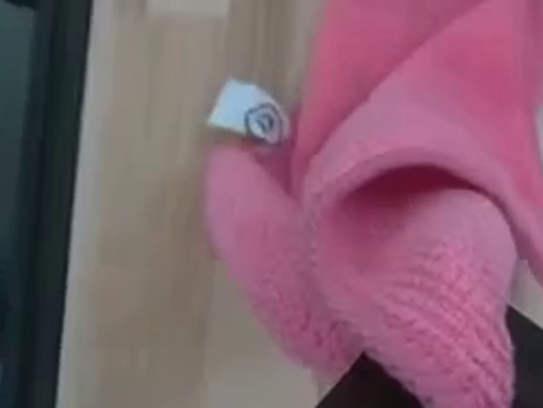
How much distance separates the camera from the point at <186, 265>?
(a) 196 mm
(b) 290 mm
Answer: b
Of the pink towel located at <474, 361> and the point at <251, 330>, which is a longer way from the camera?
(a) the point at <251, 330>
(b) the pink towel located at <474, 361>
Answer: a
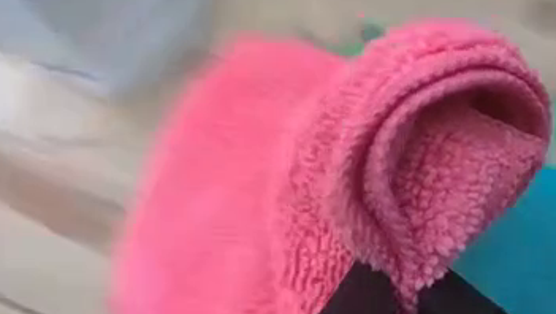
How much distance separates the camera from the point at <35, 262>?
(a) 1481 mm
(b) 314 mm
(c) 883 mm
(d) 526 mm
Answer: b
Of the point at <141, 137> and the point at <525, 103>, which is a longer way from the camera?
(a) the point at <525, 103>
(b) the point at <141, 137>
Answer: b
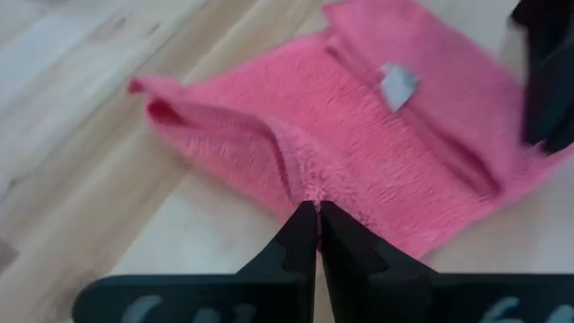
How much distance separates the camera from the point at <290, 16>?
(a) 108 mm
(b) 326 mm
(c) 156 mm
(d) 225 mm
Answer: d
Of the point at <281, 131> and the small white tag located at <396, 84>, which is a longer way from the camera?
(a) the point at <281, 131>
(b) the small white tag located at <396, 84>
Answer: b
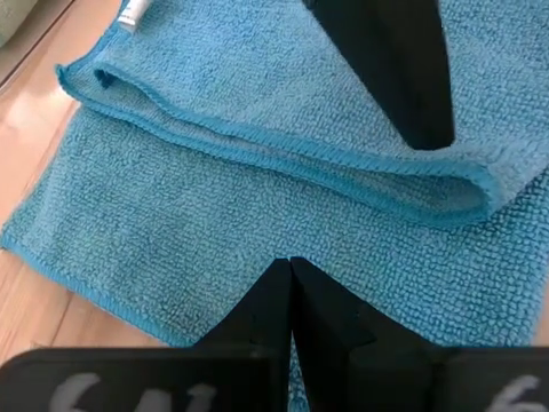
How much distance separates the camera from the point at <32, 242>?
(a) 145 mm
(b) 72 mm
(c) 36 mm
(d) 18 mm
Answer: a
